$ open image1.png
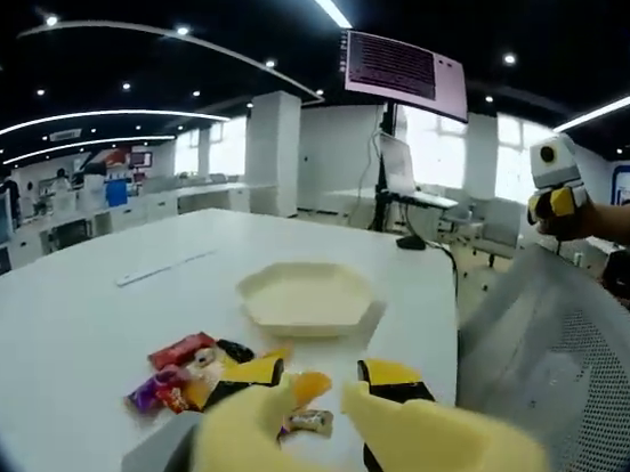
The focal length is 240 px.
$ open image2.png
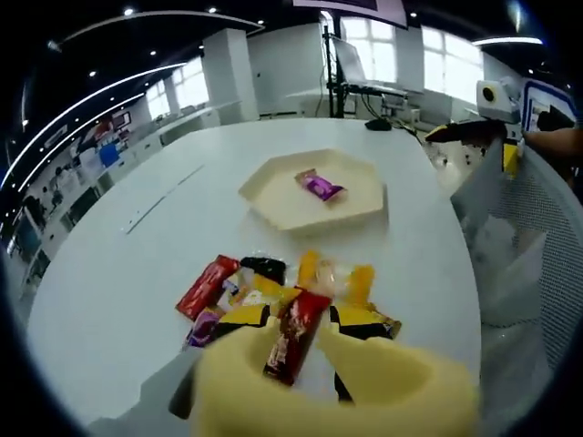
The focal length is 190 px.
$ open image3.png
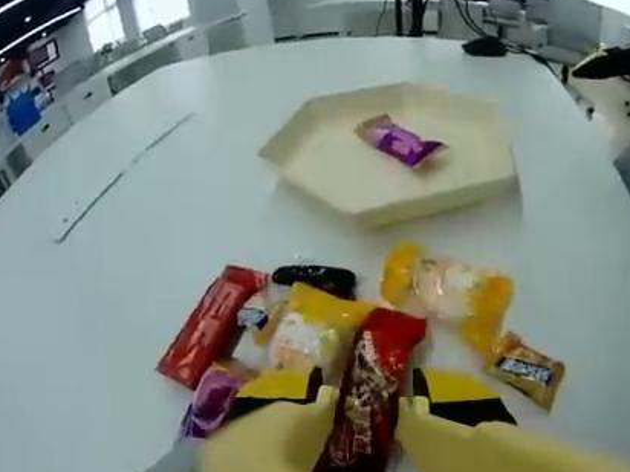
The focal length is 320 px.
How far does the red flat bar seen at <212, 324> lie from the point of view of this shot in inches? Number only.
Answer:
6.7
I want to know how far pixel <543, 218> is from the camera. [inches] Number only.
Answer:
7.5
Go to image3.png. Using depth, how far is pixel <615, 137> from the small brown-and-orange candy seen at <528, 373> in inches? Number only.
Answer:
97.7
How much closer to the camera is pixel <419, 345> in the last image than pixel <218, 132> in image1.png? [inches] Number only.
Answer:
199.4
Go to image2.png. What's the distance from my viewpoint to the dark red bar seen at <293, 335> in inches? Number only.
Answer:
5.2
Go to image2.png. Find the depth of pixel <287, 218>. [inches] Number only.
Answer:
9.8
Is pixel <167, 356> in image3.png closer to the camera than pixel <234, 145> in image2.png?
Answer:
yes
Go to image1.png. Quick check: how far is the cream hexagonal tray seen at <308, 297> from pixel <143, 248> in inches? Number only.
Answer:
21.6
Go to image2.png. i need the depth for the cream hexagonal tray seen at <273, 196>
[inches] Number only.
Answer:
11.5
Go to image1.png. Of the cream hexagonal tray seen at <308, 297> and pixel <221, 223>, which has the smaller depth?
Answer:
cream hexagonal tray seen at <308, 297>
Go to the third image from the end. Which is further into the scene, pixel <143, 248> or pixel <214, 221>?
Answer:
pixel <214, 221>
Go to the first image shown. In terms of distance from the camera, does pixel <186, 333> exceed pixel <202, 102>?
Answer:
no
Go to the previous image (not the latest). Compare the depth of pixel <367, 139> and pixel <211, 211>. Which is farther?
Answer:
pixel <367, 139>
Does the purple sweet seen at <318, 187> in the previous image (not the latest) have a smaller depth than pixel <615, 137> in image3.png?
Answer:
yes
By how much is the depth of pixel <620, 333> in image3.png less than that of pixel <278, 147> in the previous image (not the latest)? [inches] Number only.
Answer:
14.1
